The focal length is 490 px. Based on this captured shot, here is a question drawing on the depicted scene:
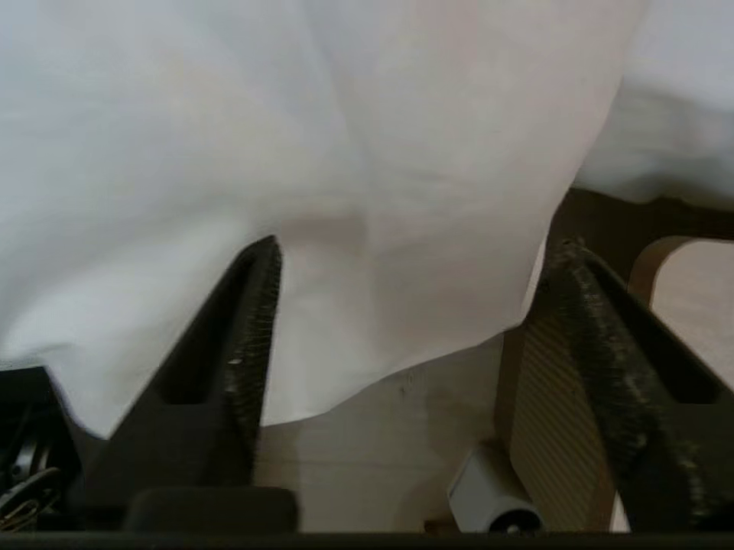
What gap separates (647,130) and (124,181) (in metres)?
0.178

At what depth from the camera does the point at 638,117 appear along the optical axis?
0.175 metres

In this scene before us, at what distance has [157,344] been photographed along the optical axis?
0.486ft

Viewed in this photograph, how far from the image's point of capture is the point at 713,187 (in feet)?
0.705

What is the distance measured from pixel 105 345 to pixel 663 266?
218 mm

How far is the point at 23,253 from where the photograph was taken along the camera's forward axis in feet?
0.452

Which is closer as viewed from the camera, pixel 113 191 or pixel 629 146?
pixel 113 191

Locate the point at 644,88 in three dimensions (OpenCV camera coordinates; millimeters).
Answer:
(92, -62, 160)

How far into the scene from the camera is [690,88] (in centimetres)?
15.8

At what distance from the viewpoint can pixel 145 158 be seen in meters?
0.128

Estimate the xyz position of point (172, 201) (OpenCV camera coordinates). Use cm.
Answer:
(-5.2, -2.0, 13.4)

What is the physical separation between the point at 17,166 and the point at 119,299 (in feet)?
0.139

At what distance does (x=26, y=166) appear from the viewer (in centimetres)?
12.9

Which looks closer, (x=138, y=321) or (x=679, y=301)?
(x=138, y=321)

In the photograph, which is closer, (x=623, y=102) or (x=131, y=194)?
(x=131, y=194)

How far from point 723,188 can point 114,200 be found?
0.240 metres

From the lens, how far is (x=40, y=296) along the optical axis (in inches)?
5.64

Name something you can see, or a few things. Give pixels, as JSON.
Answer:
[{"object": "floor", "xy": [380, 451]}]
